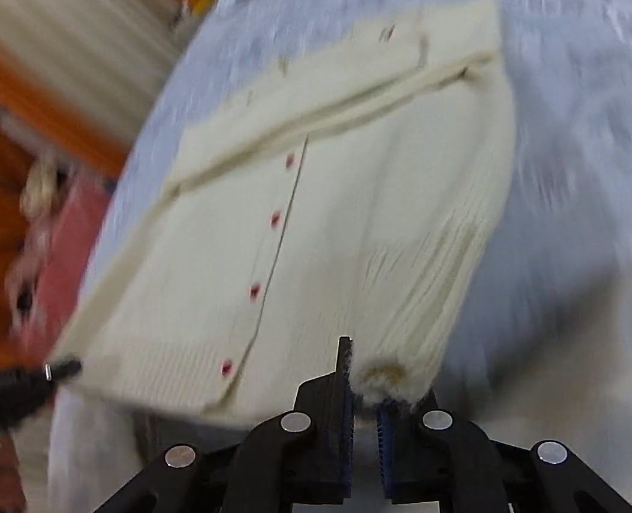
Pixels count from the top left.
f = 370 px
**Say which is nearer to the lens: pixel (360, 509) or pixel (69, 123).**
Pixel (360, 509)

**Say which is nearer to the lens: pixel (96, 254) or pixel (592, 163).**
Pixel (592, 163)

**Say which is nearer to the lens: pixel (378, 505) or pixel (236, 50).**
Pixel (378, 505)

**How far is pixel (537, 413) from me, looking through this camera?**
187mm

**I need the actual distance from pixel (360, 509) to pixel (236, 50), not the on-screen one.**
910mm

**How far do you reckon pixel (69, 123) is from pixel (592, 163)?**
1698mm

